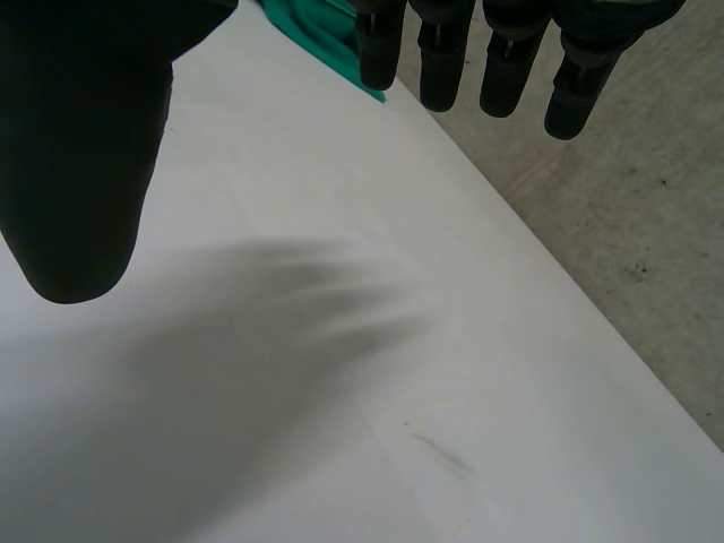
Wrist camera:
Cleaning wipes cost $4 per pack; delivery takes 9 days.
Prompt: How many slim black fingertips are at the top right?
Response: Four fingertips

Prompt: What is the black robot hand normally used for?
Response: It is used for gripping and handling objects.

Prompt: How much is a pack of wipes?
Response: $4 per pack

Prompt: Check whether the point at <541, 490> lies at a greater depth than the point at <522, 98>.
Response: No.

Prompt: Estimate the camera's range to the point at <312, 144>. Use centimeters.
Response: 37.1

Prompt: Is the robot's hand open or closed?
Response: Open

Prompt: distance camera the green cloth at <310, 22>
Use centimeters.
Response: 57.1

